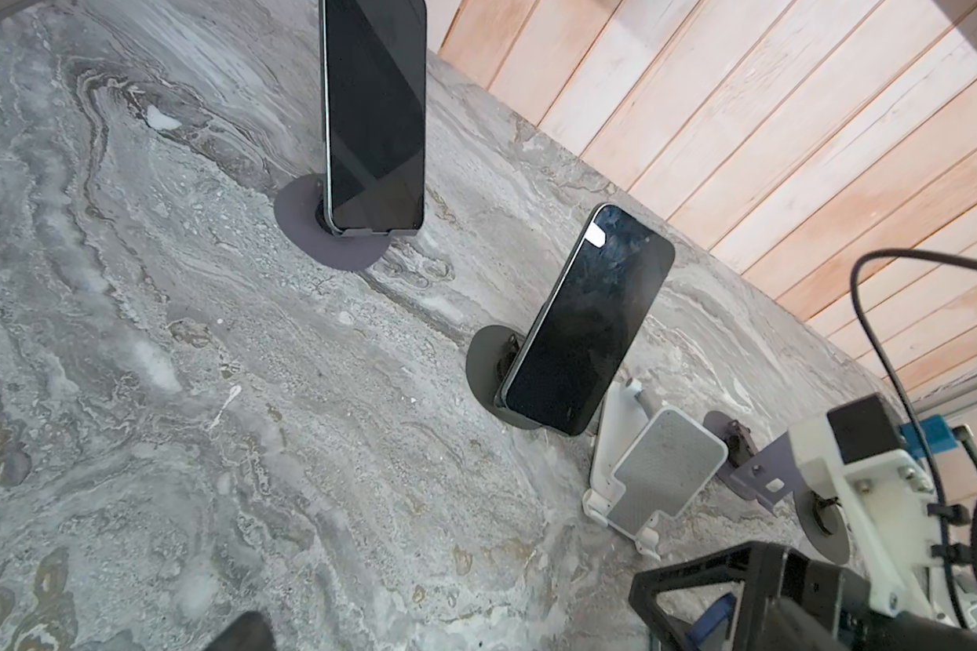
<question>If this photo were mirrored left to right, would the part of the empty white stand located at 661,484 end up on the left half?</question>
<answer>yes</answer>
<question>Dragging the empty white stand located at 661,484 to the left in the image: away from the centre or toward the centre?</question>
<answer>toward the centre</answer>
